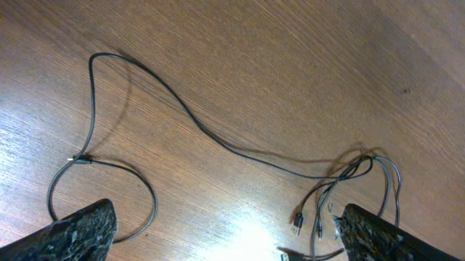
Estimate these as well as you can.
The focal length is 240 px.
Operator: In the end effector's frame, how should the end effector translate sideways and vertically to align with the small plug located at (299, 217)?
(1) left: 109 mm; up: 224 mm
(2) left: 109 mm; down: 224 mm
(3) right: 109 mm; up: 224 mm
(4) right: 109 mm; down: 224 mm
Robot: 4
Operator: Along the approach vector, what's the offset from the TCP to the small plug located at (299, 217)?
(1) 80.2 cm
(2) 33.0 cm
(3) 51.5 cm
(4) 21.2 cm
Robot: 4
